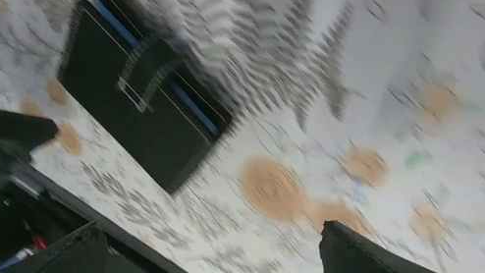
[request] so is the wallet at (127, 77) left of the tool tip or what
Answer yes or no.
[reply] Yes
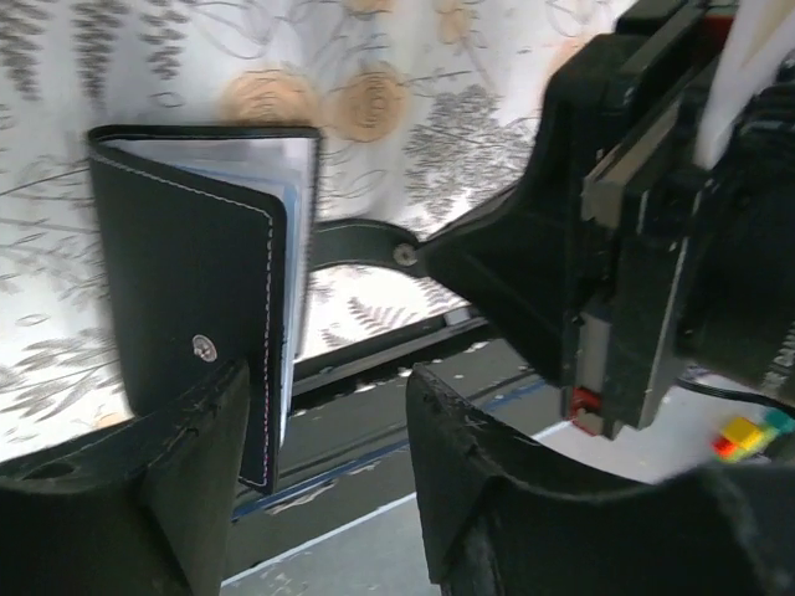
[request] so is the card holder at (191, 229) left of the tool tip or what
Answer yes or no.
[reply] Yes
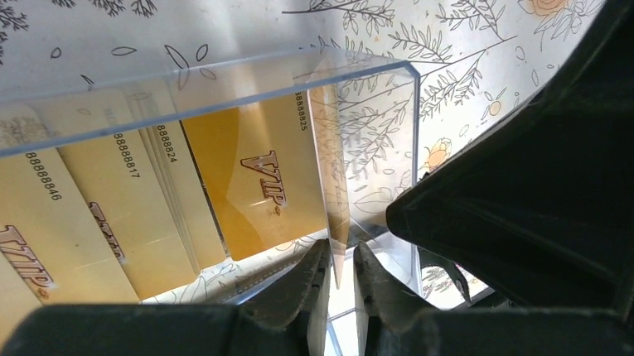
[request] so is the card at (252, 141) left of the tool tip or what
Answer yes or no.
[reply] Yes
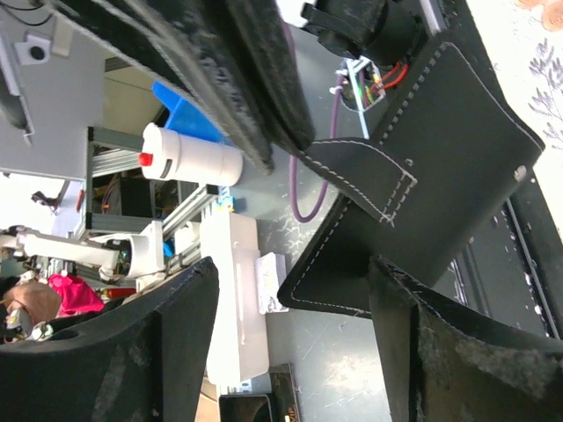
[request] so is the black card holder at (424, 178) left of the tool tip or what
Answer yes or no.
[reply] No
